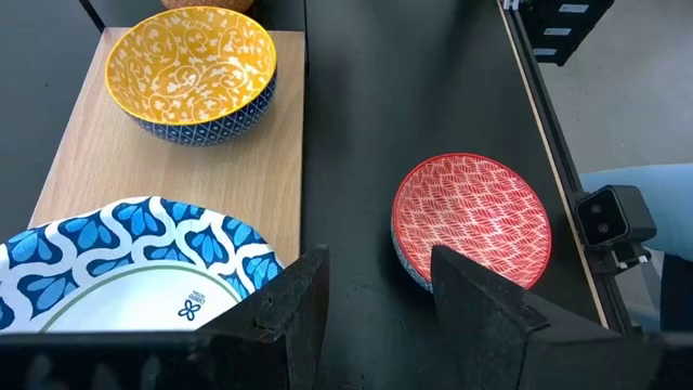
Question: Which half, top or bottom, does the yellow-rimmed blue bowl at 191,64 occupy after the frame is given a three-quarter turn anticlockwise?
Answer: Top

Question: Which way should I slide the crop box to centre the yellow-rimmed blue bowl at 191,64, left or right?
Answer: Left

